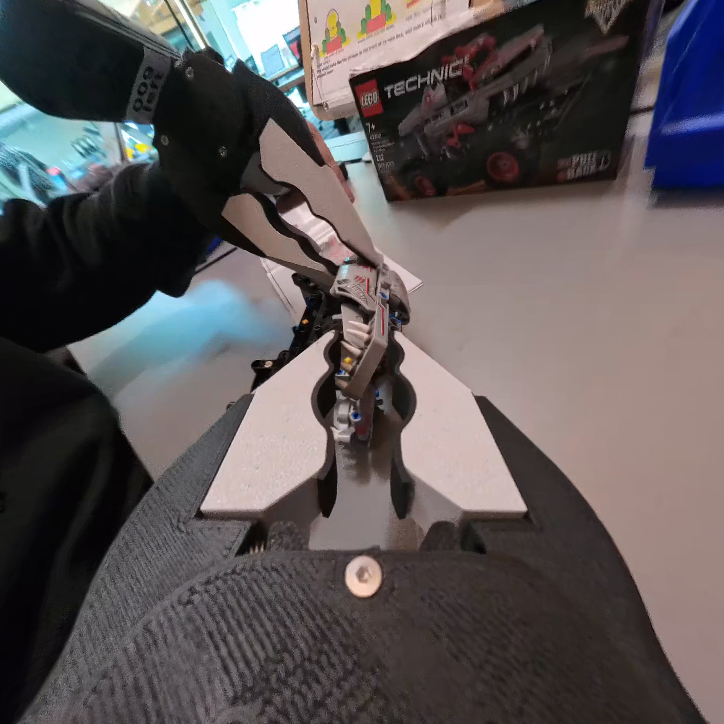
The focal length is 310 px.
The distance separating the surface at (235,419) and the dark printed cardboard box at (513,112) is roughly 36.7 cm.
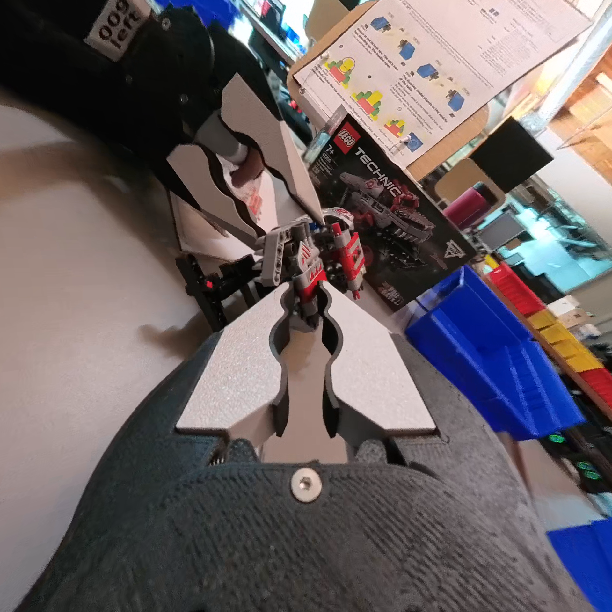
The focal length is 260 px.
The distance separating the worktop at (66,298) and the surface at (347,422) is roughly 15.9 cm.
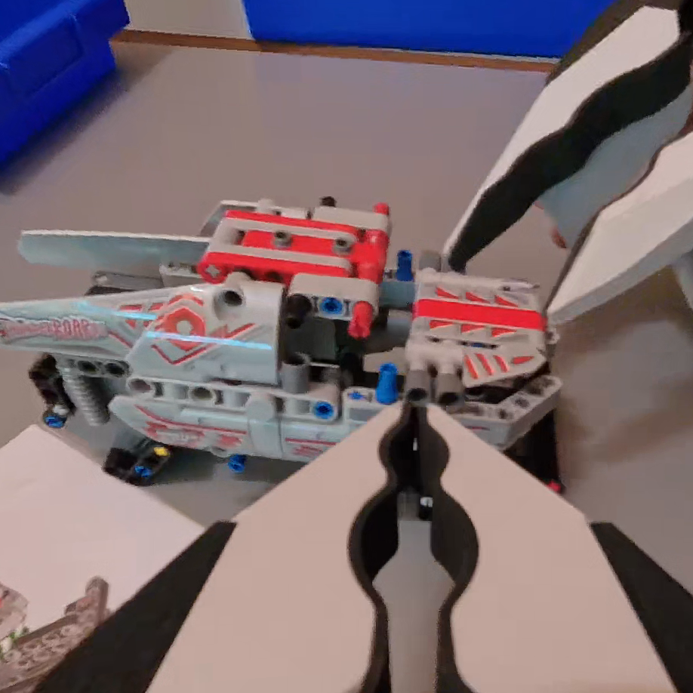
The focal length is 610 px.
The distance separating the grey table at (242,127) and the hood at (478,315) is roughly 31.8 cm.
